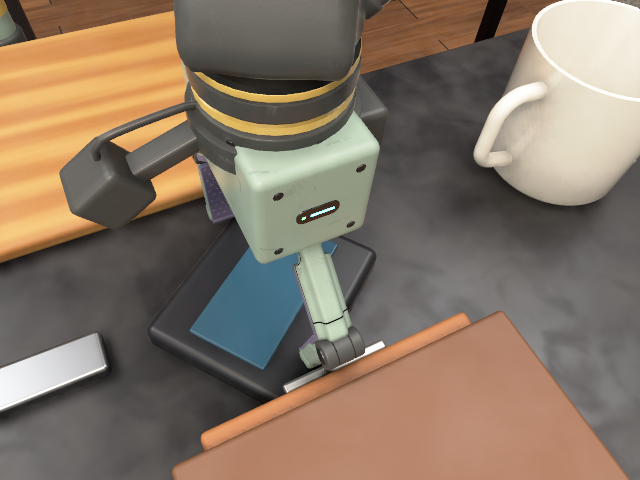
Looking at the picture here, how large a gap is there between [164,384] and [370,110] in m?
0.195

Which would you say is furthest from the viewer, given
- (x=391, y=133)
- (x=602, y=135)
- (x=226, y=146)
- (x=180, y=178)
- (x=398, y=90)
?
(x=398, y=90)

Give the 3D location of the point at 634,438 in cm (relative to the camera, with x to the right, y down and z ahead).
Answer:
(18.1, 11.4, 29.5)

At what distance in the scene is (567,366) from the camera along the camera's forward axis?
0.318m

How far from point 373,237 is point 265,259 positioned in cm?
16.4

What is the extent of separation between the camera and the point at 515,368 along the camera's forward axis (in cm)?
25.1

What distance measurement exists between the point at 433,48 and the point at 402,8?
0.256 m

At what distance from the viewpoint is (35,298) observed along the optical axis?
32.3 cm

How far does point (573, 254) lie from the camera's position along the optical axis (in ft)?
1.202

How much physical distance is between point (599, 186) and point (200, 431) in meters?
0.318

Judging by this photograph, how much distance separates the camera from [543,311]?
339 millimetres

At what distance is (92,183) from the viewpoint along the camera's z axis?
0.183 m

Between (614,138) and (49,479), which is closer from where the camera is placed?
(49,479)

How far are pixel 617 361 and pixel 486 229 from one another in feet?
0.390

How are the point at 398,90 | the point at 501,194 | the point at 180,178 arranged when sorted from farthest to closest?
the point at 398,90 > the point at 501,194 > the point at 180,178

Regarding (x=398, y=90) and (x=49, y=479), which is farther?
(x=398, y=90)

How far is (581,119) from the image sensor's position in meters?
0.324

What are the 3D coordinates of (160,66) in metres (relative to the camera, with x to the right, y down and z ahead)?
(-0.136, -0.148, 0.435)

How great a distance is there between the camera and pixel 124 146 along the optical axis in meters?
0.381

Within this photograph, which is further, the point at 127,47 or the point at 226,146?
the point at 127,47

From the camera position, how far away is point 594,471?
22.6 cm

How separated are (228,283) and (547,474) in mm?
193

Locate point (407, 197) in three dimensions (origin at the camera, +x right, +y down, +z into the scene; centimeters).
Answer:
(6.6, -3.2, 38.8)
